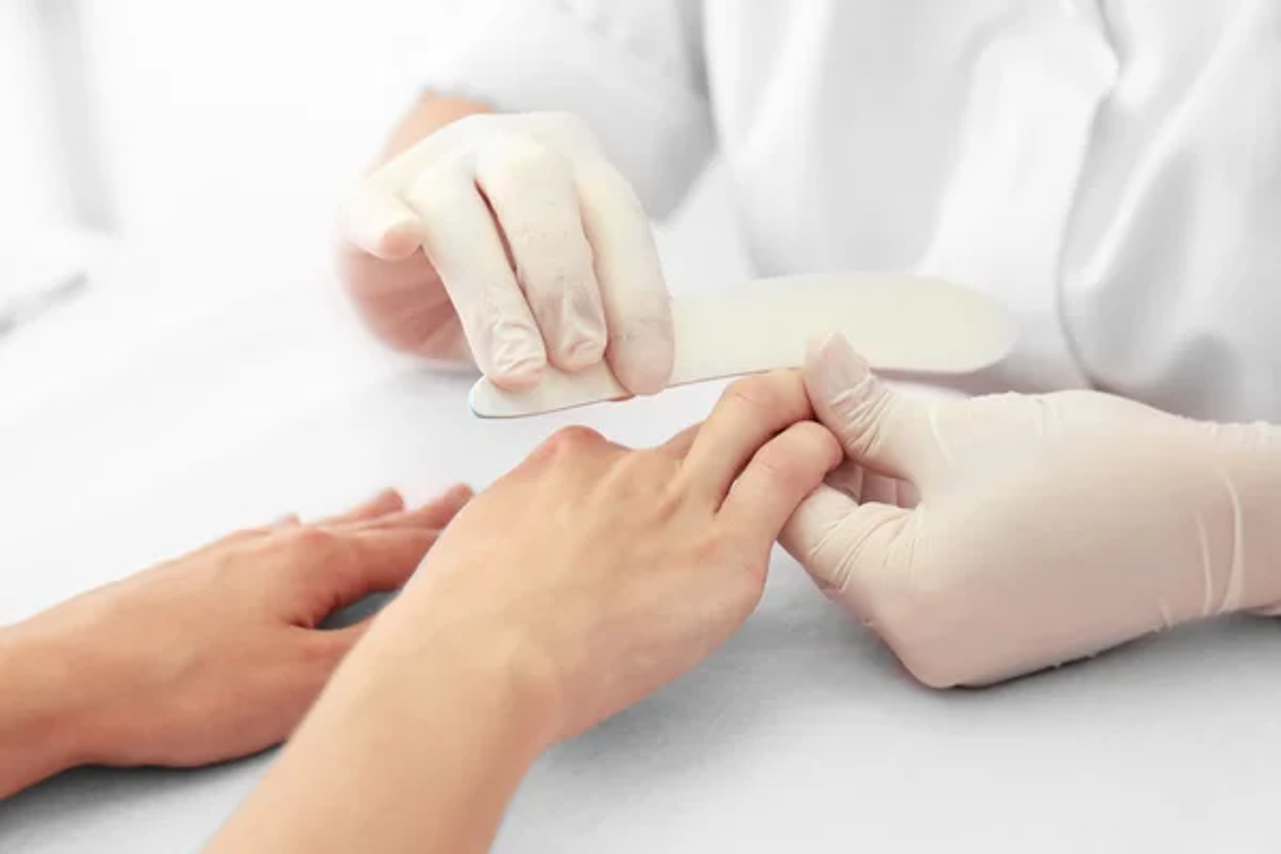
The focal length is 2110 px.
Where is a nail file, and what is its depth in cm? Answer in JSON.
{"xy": [786, 334], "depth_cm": 66.6}
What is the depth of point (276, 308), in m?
0.915
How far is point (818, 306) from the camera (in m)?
0.672
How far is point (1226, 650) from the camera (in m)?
0.633
